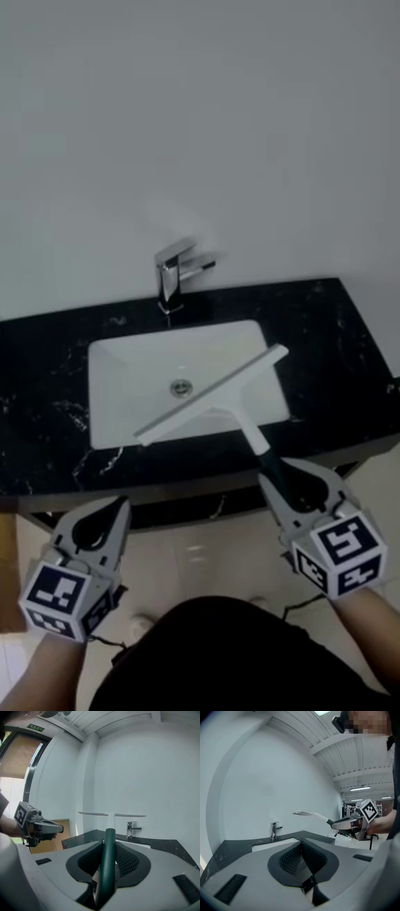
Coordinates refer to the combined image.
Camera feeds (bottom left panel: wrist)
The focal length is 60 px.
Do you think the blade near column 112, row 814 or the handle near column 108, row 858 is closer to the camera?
the handle
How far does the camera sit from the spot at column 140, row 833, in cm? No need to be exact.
around 52 centimetres
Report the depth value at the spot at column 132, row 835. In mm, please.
around 573 millimetres
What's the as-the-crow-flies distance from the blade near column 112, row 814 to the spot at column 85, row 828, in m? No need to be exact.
around 0.73 metres
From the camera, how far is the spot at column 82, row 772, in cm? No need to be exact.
around 79 centimetres
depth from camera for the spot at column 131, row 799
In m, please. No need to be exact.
around 0.58 metres
